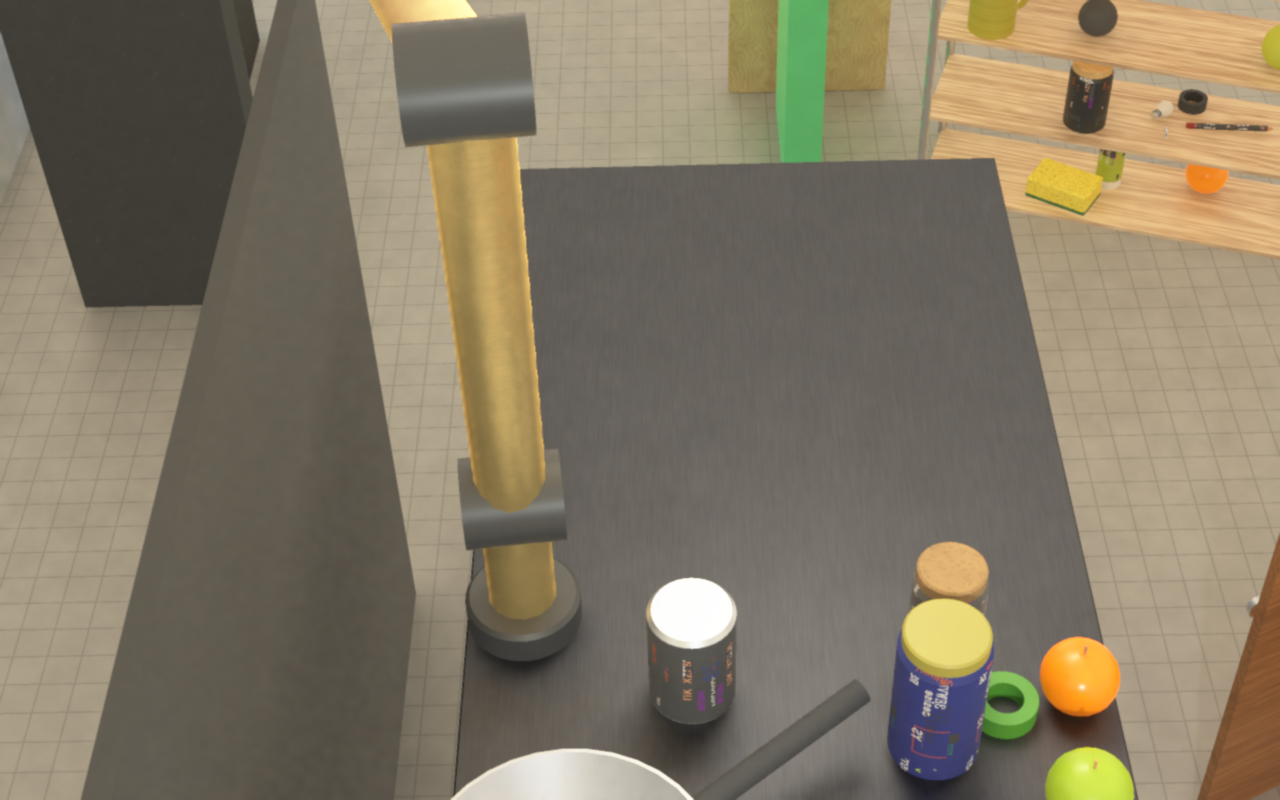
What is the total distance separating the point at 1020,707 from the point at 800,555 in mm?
248

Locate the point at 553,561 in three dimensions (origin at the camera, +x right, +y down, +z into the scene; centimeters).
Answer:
(-7.7, 14.4, 169.7)

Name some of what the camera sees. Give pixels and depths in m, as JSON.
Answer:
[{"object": "can", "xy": [691, 650], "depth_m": 1.534}]

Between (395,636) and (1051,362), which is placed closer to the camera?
(395,636)

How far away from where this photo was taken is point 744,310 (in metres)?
1.984

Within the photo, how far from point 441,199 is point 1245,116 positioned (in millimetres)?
2257

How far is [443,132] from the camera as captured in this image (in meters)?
1.194

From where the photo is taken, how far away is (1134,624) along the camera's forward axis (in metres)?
2.631

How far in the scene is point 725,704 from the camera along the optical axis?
1605 millimetres

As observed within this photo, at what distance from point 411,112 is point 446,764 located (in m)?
1.477

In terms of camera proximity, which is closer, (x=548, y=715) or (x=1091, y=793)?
(x=1091, y=793)

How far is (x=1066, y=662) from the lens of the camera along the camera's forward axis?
1573 mm

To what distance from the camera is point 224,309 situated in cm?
158.7

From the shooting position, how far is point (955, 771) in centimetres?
155.1

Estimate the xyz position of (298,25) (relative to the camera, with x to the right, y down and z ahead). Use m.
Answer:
(-0.346, -0.380, 1.930)

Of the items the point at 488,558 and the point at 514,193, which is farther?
the point at 488,558

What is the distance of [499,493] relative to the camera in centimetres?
153.0

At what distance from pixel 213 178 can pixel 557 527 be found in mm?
1607
